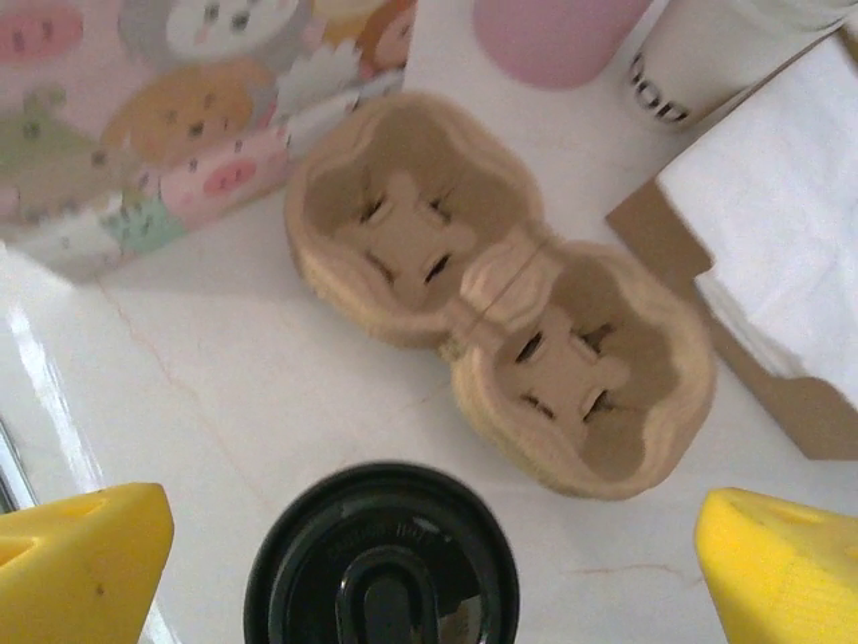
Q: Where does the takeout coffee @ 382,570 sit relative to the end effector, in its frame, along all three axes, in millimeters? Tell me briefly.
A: Travel 15mm to the left, 70mm down and 42mm forward.
